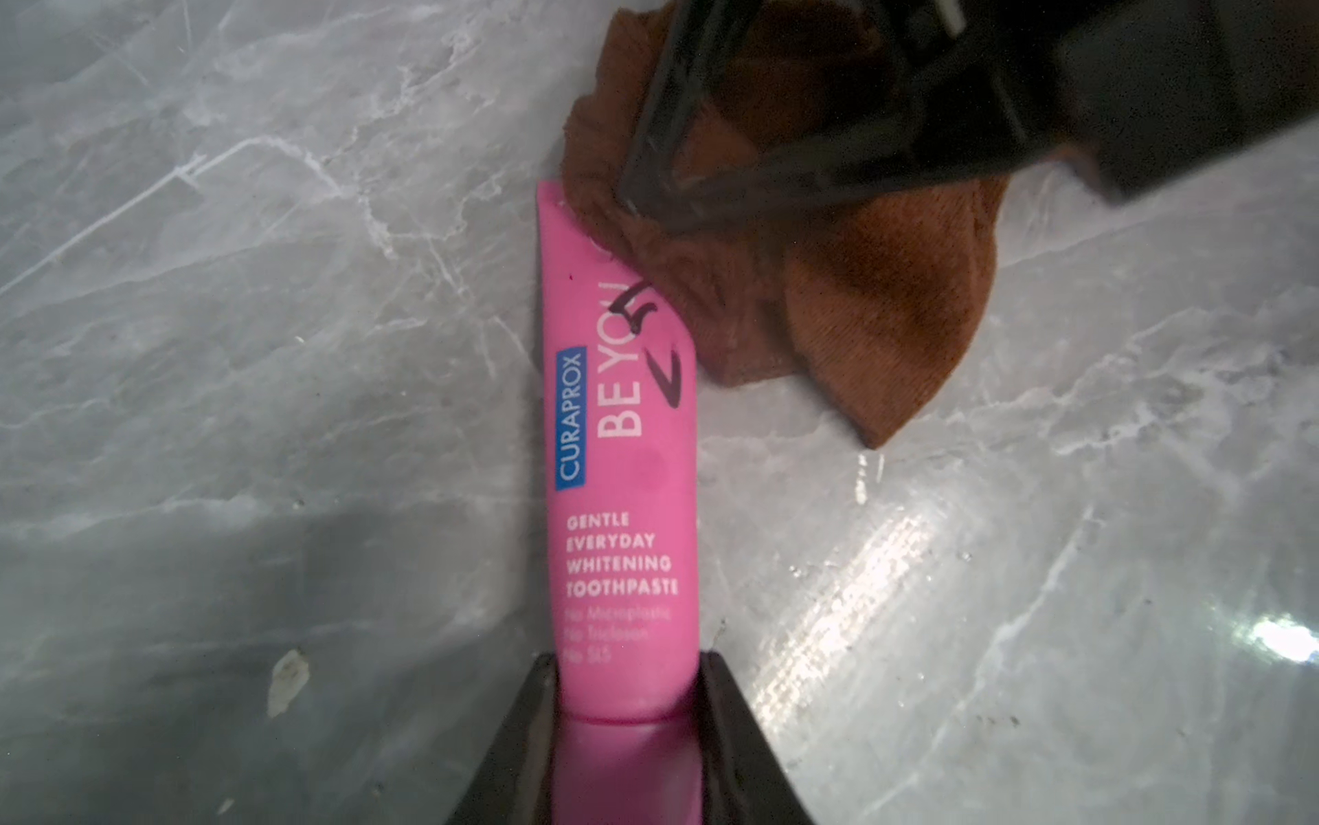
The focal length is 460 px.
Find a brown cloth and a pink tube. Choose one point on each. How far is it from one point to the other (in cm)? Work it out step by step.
Brown cloth: pixel (849, 293), depth: about 12.4 cm
Pink tube: pixel (620, 359), depth: about 10.6 cm
Offset in the image plane: about 6.3 cm
Depth offset = 12.4 - 10.6 = 1.8 cm
Straight-line distance = sqrt(offset in the image plane^2 + depth offset^2) = sqrt(6.3^2 + 1.8^2) = 6.6 cm
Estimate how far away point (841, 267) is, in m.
0.122
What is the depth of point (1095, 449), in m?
0.127
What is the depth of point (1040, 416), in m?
0.129
